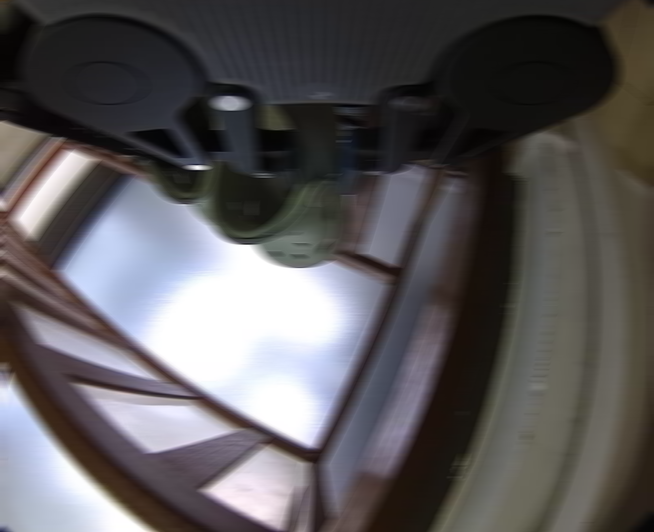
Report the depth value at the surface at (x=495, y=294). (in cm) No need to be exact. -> 38
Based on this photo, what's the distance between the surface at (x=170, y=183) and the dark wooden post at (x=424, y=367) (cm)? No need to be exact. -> 19
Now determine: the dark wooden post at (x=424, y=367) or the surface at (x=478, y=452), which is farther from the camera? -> surface at (x=478, y=452)
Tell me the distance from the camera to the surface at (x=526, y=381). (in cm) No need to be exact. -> 25
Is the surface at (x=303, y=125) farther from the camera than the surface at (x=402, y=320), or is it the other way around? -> surface at (x=402, y=320)
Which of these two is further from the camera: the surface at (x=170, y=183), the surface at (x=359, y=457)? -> surface at (x=359, y=457)
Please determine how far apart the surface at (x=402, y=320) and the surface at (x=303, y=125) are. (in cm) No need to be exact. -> 36
